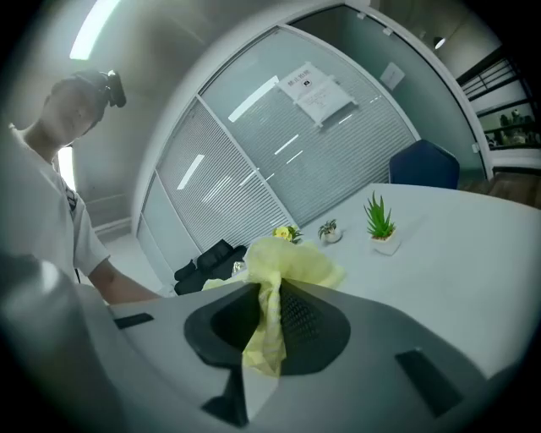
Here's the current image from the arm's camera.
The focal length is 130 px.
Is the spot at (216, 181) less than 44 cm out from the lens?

No

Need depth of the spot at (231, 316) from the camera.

6.2 cm

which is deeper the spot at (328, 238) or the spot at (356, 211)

The spot at (356, 211)

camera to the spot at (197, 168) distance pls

113.6 cm

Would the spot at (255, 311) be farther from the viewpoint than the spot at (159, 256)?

No

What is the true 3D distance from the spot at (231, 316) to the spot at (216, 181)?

117.3 cm

